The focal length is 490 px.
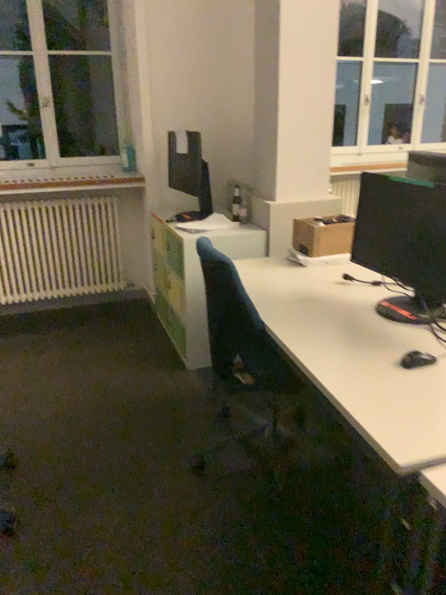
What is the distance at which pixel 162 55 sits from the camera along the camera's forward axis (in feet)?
10.7

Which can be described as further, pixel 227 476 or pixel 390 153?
pixel 390 153

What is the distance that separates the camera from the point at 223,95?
3416 mm

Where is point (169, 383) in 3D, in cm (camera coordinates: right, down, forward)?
(-30, 53, 281)

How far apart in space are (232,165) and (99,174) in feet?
3.14

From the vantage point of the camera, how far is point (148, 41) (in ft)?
10.6

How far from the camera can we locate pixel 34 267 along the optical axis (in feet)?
12.1

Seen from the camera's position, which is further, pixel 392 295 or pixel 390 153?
pixel 390 153

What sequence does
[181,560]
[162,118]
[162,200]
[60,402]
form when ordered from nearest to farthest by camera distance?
[181,560]
[60,402]
[162,118]
[162,200]

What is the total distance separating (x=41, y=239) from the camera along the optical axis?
12.0 feet

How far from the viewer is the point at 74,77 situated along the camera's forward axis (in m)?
4.31

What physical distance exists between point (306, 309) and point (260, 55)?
172 cm

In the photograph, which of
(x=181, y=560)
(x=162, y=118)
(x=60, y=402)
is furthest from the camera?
(x=162, y=118)

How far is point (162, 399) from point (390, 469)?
172 centimetres

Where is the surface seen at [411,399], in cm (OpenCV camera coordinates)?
(50, 29, 129)

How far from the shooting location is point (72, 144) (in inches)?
175

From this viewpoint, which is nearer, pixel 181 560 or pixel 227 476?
pixel 181 560

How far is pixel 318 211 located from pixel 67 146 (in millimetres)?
2653

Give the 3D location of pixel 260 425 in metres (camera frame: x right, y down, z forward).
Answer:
(0.18, 0.63, 2.31)

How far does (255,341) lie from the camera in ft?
5.95

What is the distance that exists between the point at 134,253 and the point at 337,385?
9.45ft

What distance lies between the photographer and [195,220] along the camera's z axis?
10.1ft

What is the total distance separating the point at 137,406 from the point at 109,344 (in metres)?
0.84
